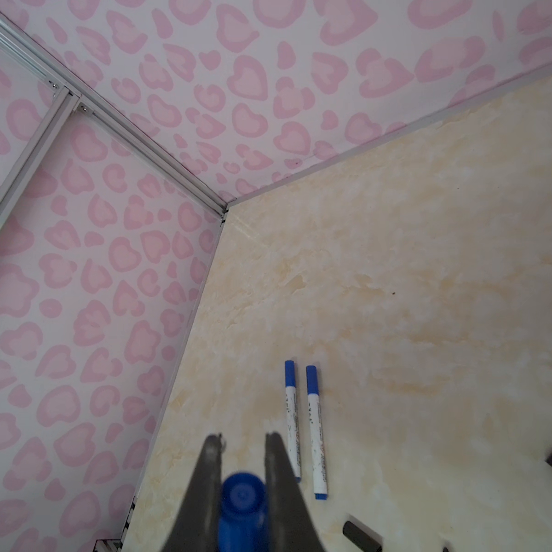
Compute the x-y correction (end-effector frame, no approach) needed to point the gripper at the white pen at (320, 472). Approximately 3.6 inches to the right and 9.7 inches down.
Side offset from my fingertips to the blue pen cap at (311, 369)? Around 3.8 inches to the right.
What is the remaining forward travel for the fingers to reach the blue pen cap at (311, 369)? 9.7 inches along the approach axis.
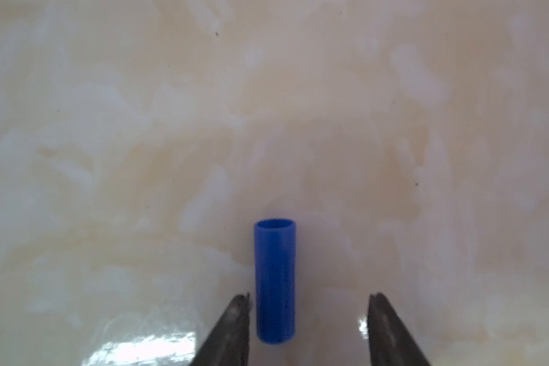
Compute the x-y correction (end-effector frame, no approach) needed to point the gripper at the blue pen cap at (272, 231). Approximately 0.4 inches to the left and 0.7 inches up.
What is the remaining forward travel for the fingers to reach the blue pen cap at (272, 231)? 0.5 inches along the approach axis.
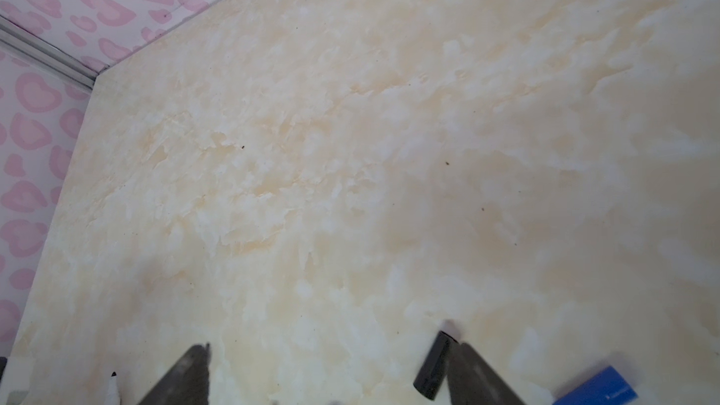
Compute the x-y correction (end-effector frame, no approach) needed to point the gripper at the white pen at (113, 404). Approximately 8.4 inches to the left and 10.1 inches down.
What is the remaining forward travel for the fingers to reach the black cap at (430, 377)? 2.4 inches along the approach axis.
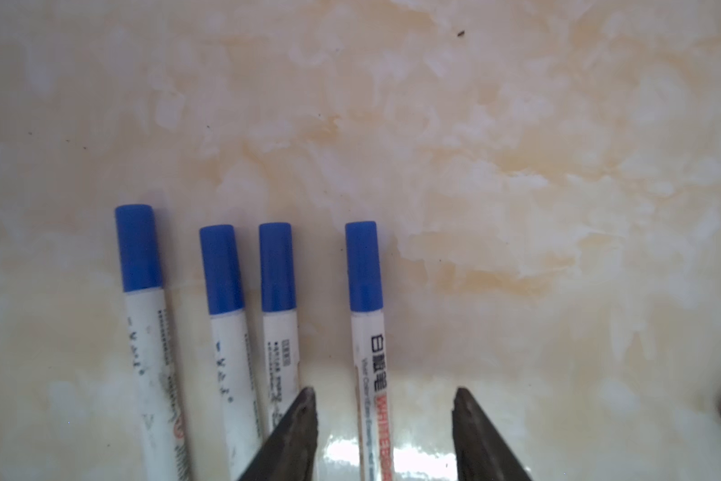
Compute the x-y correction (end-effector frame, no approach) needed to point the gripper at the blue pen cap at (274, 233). Approximately 1.7 inches to the left and 1.2 inches up.
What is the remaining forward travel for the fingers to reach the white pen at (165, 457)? 0.4 inches along the approach axis.
